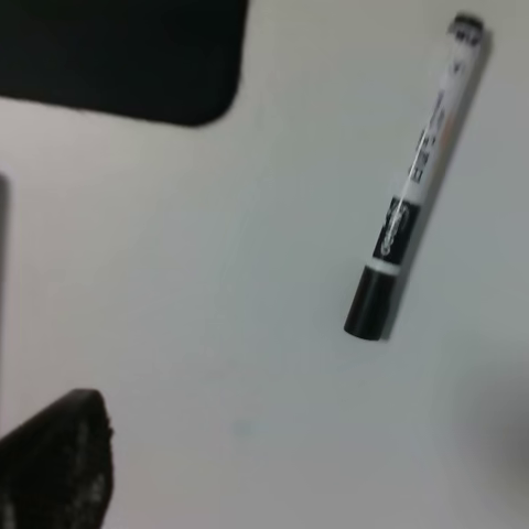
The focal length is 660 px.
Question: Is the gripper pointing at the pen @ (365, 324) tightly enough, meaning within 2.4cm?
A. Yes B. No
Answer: B

